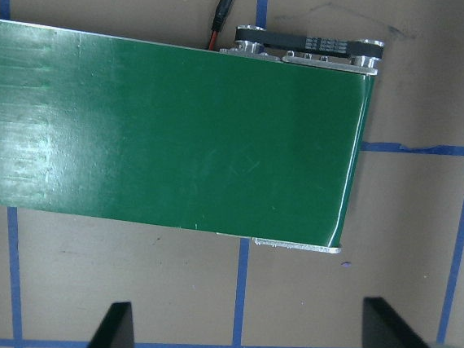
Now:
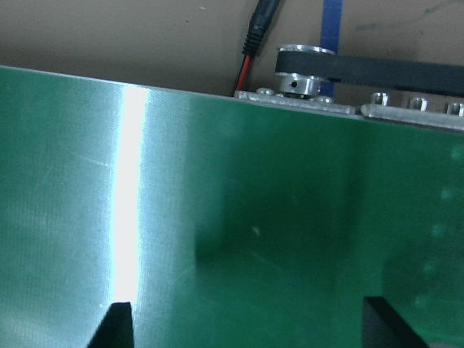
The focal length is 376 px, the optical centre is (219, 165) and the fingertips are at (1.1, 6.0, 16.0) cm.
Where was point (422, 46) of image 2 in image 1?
[309, 28]
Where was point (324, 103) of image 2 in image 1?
[265, 55]
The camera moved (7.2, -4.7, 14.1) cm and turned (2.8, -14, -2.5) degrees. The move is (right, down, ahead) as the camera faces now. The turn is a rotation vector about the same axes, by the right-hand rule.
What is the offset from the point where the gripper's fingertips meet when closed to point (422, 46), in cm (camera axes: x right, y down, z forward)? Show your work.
Same point in image 1: (309, 28)
Lens distortion: small
Without the rotation = (309, 28) rotated by (-2.8, 14, 2.5) degrees = (418, 43)
Shift in x = 418 − 422 = -4 px, too small to triangulate
Estimated depth ≈ 20.1 cm
Right of the camera = (x − centre x) × depth ÷ focal length = (422 − 219) × 20.1 ÷ 376 = 10.9 cm
Down from the camera = (y − centre y) × depth ÷ focal length = (46 − 165) × 20.1 ÷ 376 = -6.4 cm
From the fingertips = (right, down, depth) − fingertips = (10.9, -6.4, 20.1) − (1.1, 6.0, 16.0) = (9.8, -12.4, 4.1) cm
Between the fingers? no
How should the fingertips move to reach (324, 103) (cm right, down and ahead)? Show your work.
Same point in image 1: (265, 55)
Lens distortion: small
Without the rotation = (265, 55) rotated by (-2.8, 14, 2.5) degrees = (367, 73)
Shift in x = 367 − 324 = 43 px
Pixels from centre = 367 − 219 = 148 px
Depth = (focal length × move right − pixels from centre × move ahead) ÷ shift = (376 × 7.2 − 148 × 14.1) ÷ 43 = (2707.2 − 2086.8) ÷ 43 = 620.4 ÷ 43 = 14.4 cm
Right of the camera = (x − centre x) × depth ÷ focal length = (324 − 219) × 14.4 ÷ 376 = 4.0 cm
Down from the camera = (y − centre y) × depth ÷ focal length = (103 − 165) × 14.4 ÷ 376 = -2.4 cm
From the fingertips = (right, down, depth) − fingertips = (4.0, -2.4, 14.4) − (1.1, 6.0, 16.0) = (2.9, -8.4, -1.6) cm
Between the fingers? no
